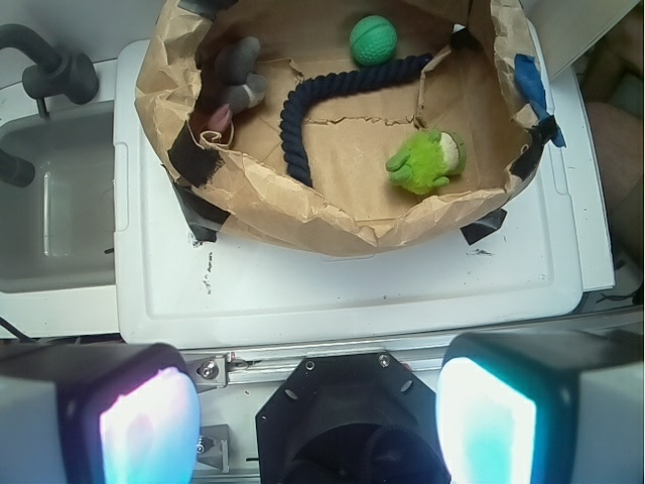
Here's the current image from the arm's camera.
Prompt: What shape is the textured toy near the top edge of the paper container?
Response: Round, like a ball

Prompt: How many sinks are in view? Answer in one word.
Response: One

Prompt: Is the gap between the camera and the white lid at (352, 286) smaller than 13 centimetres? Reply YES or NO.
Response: NO

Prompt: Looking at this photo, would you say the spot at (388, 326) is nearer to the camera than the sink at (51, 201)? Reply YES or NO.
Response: YES

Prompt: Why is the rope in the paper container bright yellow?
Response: It isn't yellow; it's dark navy blue.

